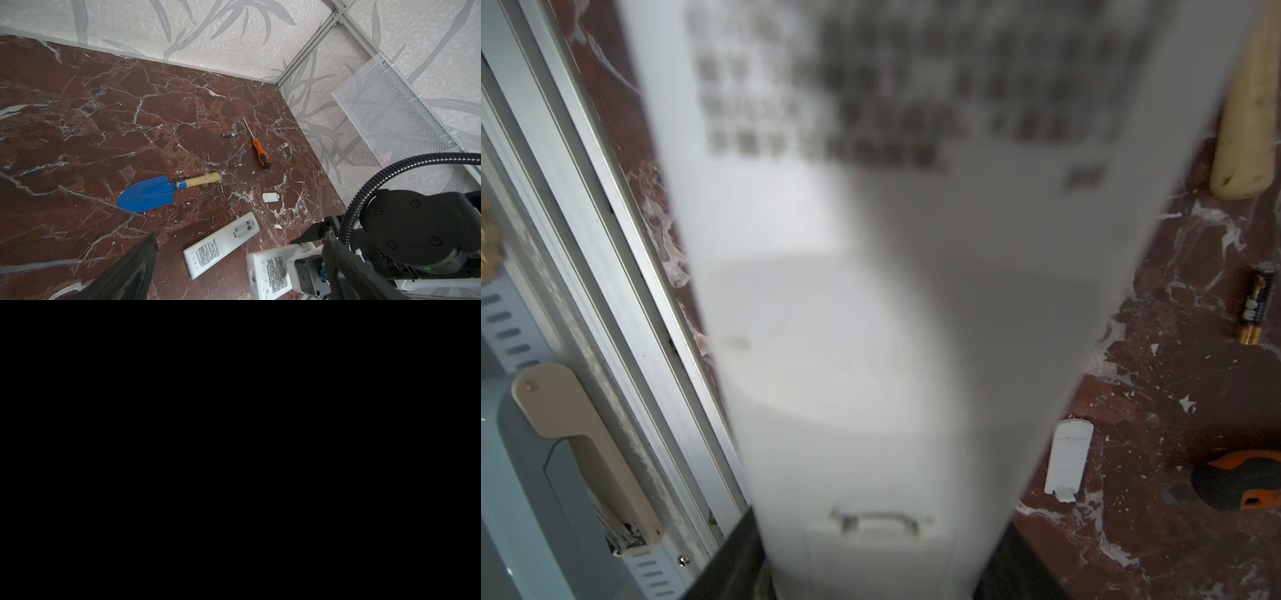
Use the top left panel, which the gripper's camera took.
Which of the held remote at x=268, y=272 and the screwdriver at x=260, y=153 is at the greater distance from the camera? screwdriver
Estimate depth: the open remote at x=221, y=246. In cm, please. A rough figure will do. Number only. 35
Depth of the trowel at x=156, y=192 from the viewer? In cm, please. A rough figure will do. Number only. 34
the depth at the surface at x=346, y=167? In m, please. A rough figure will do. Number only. 0.76
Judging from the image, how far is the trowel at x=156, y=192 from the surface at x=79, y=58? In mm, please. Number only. 352
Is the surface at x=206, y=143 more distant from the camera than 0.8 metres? No
